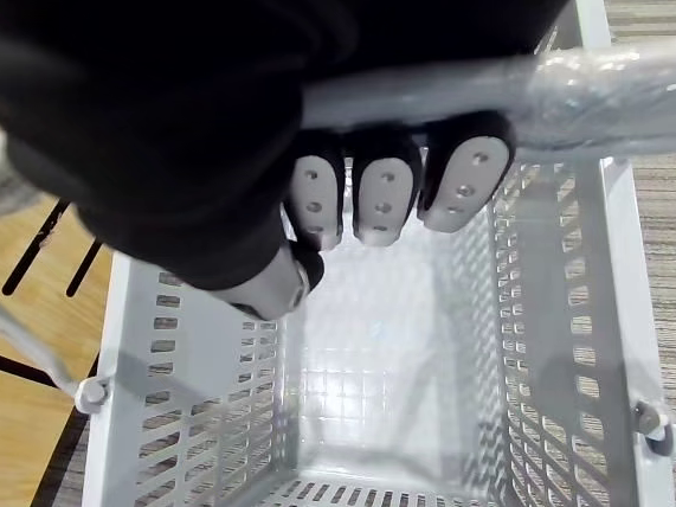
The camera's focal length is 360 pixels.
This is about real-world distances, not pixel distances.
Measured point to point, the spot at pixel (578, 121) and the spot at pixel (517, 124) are 0.4 inches apart.
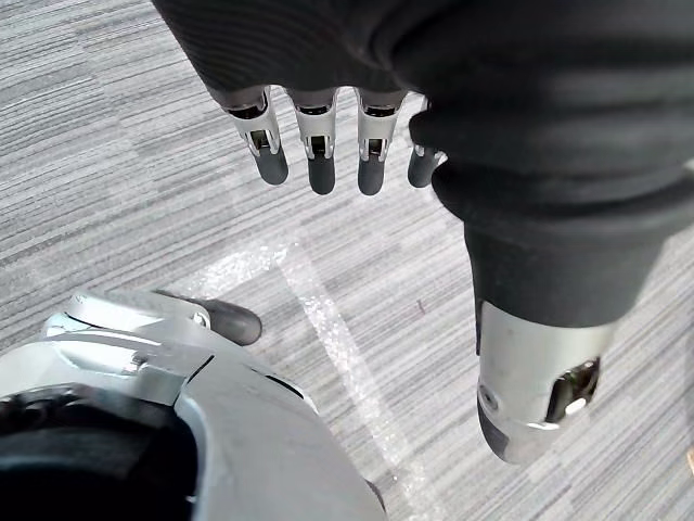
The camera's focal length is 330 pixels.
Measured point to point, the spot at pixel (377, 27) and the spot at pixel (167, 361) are 7.7 inches apart.
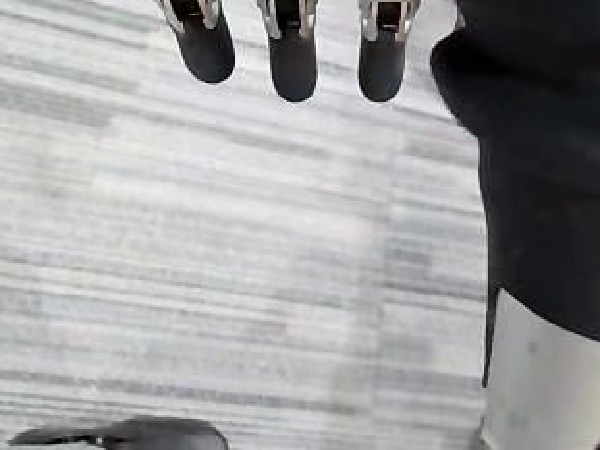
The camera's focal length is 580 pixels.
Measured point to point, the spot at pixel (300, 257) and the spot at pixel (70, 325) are 10.0 inches apart.
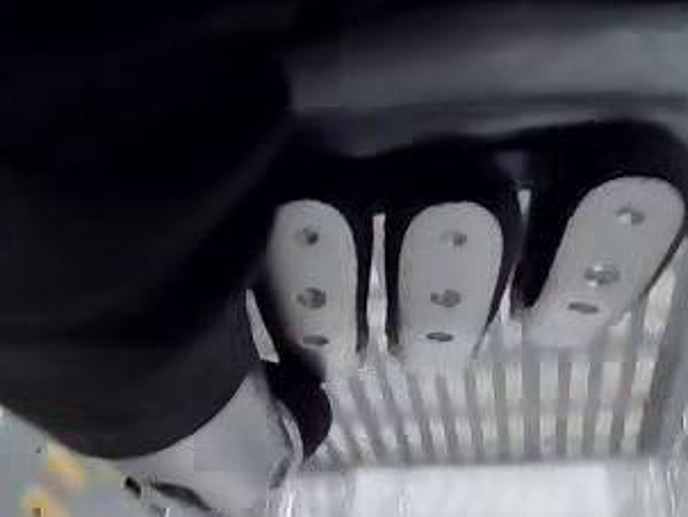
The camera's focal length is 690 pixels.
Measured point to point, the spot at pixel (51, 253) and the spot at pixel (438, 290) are 2.0 inches apart.
